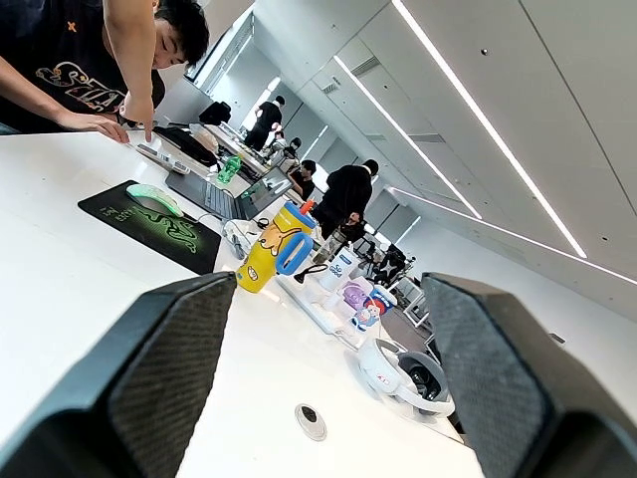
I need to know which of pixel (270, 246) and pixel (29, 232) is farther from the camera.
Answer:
Pixel (270, 246).
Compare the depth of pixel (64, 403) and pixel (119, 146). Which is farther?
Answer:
Pixel (119, 146).
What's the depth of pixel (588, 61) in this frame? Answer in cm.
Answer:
194.2 cm.
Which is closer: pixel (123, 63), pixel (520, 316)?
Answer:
Pixel (520, 316).
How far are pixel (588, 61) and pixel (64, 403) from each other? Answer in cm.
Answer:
291.2 cm.
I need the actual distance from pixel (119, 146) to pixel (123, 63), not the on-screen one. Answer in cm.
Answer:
21.7 cm.
